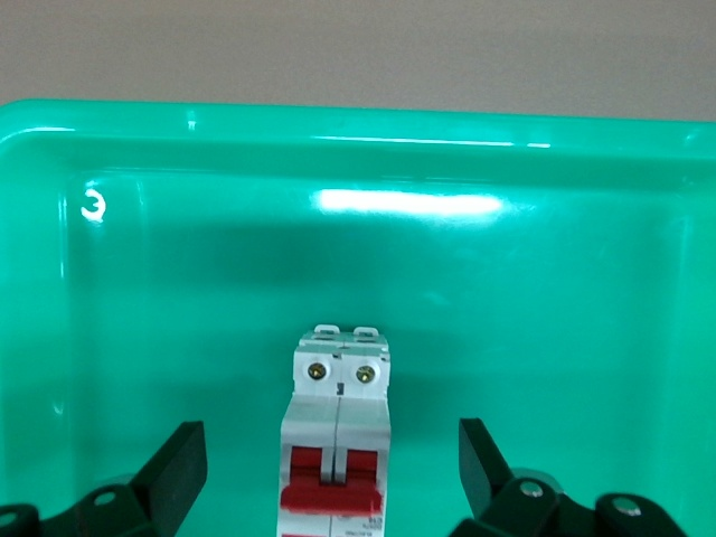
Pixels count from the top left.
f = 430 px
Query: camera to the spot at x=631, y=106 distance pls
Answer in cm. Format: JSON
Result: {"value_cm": 19.0}
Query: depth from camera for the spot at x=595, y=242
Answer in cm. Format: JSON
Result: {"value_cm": 19.6}
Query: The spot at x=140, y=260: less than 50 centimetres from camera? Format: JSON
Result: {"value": true}
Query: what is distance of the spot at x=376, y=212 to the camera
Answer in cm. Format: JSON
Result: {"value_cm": 19.5}
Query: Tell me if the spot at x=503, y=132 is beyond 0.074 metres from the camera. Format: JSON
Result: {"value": true}
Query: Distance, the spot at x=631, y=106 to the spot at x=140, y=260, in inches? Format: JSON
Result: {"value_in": 9.1}
